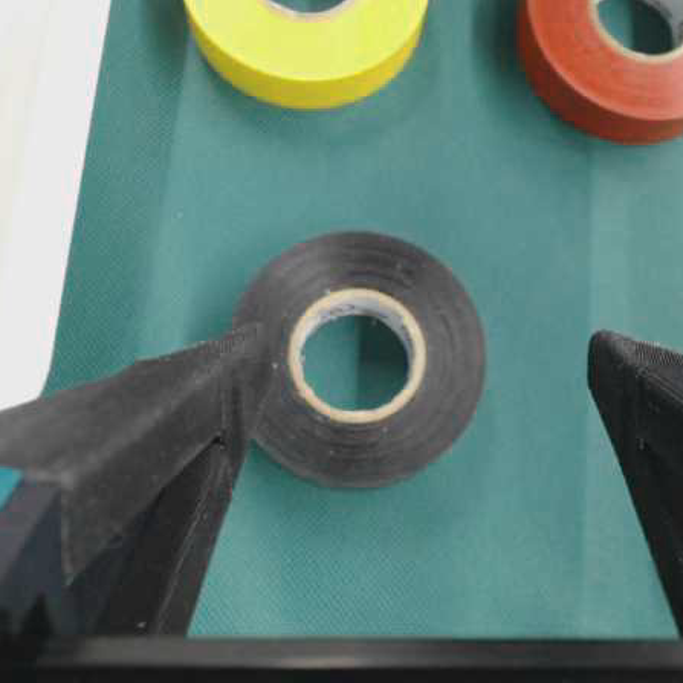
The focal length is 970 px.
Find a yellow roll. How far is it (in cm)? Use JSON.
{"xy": [286, 57], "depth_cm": 27.6}
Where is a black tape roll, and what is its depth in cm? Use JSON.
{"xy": [347, 274], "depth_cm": 26.2}
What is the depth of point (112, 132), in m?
0.282
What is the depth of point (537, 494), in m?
0.270
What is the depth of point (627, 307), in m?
0.288
